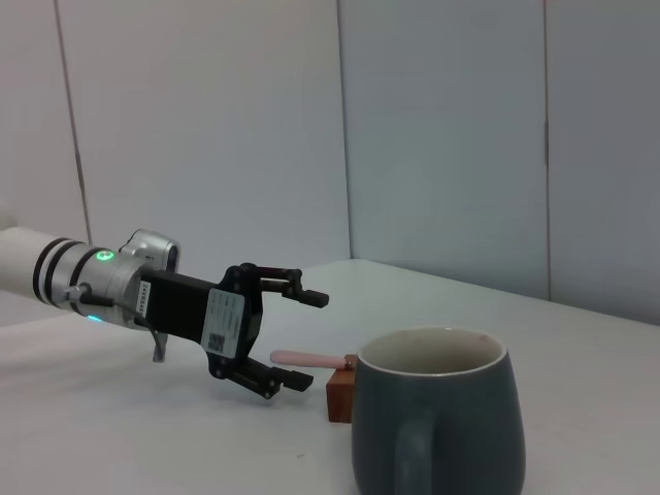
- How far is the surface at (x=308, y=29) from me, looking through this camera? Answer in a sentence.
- In this image, the depth of the surface at (x=308, y=29) is roughly 0.955 metres.
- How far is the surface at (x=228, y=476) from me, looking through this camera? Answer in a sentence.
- In this image, the depth of the surface at (x=228, y=476) is roughly 0.395 metres.
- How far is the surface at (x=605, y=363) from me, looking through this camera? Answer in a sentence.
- In this image, the depth of the surface at (x=605, y=363) is roughly 0.540 metres.
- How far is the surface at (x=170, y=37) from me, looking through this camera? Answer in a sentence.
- In this image, the depth of the surface at (x=170, y=37) is roughly 0.842 metres.
